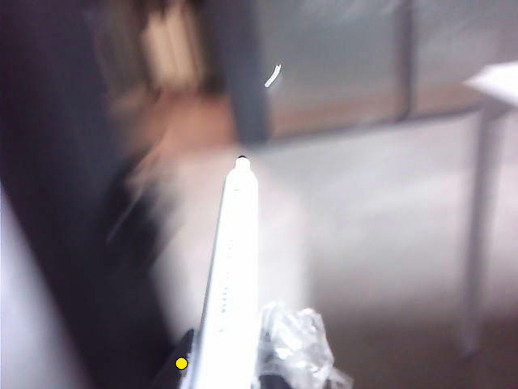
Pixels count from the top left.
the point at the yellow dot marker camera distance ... 85 mm
